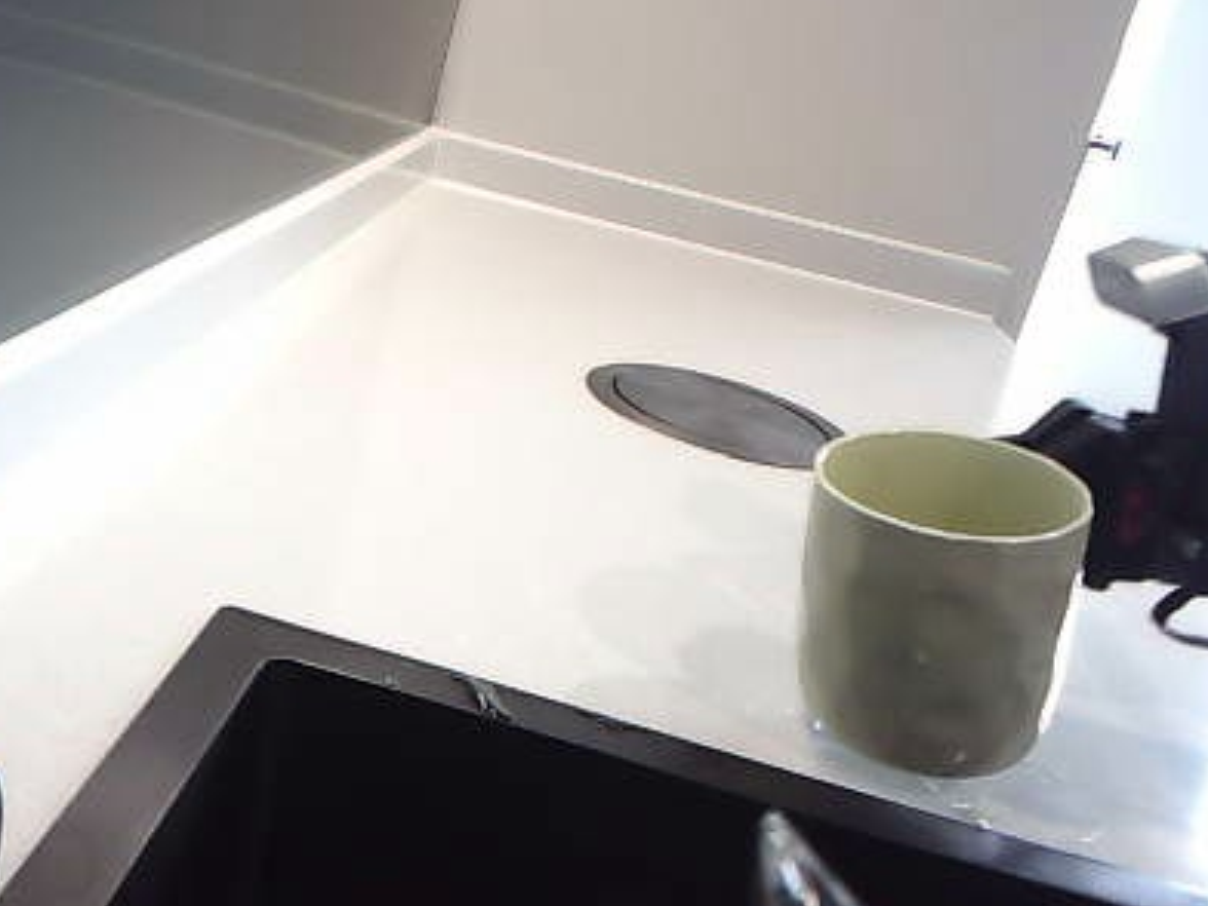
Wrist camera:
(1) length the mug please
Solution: 12.2 cm
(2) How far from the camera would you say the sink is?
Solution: 46.5 cm
